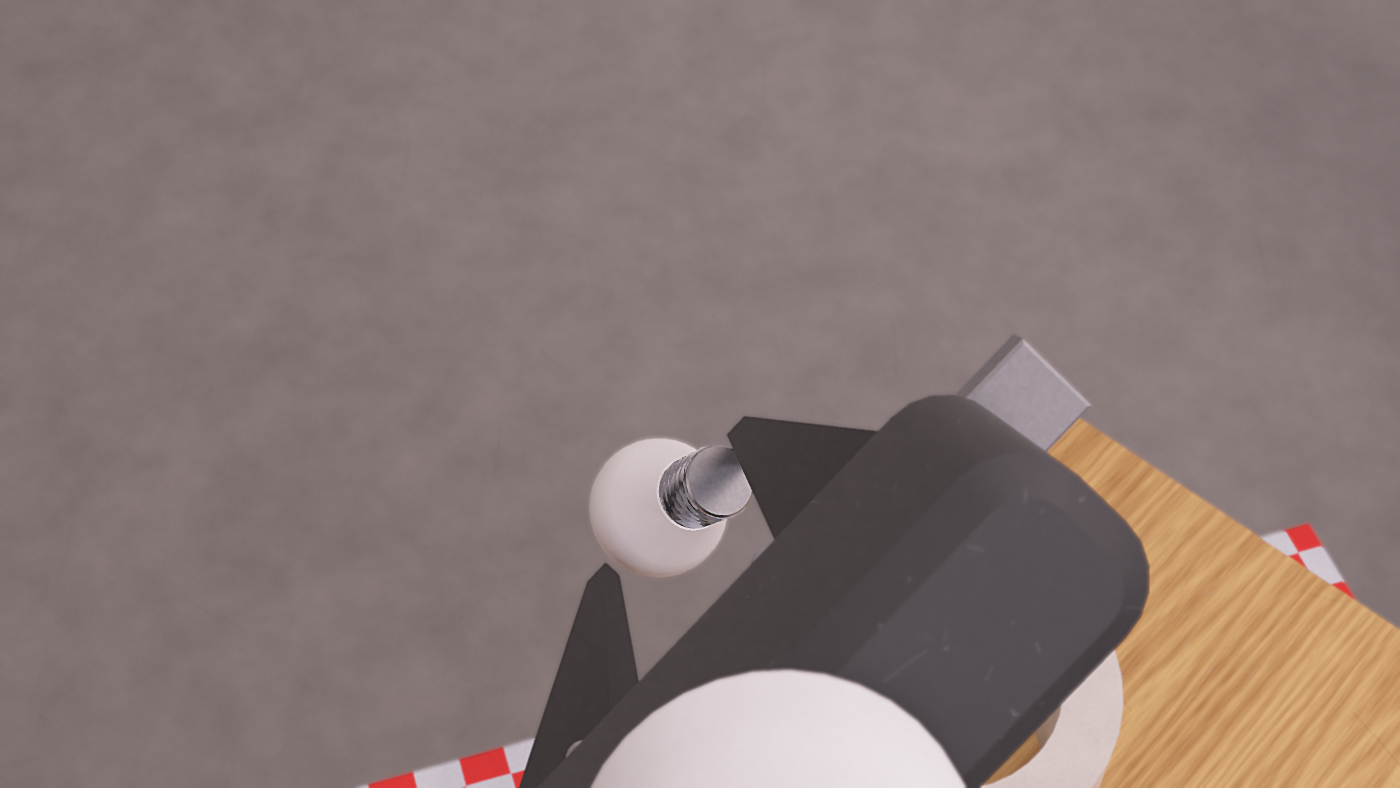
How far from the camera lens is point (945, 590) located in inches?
7.65

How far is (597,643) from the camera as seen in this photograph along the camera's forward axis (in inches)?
12.50

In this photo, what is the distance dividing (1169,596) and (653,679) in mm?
463

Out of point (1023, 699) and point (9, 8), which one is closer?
point (1023, 699)

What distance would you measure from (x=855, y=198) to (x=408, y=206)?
41.0cm

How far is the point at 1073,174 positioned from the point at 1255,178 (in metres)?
0.17

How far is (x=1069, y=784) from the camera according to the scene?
22.34 inches

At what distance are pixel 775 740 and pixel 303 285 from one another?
62.38 inches

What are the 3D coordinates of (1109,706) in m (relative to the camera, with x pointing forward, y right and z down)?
(0.583, 0.124, 0.094)

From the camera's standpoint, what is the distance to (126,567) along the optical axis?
152.8 cm

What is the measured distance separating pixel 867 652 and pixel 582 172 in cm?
162.3

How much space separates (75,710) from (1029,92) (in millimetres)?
1035

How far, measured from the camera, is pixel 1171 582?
2.189ft

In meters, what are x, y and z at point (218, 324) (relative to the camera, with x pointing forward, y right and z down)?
(1.681, -0.419, -0.060)

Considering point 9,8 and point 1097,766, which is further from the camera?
point 9,8

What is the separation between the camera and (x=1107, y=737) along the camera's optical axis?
577 millimetres

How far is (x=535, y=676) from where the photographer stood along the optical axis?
147.0 cm

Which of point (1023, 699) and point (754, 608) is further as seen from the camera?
point (754, 608)

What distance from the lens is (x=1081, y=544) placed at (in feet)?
0.64

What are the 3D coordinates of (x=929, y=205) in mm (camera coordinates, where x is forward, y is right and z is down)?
(1773, 211, -173)

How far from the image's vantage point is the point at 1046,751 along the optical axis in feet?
1.88

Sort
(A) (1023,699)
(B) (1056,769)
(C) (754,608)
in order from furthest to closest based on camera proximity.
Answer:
(B) (1056,769) > (C) (754,608) > (A) (1023,699)

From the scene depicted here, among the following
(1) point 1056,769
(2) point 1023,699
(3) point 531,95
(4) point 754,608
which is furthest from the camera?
(3) point 531,95
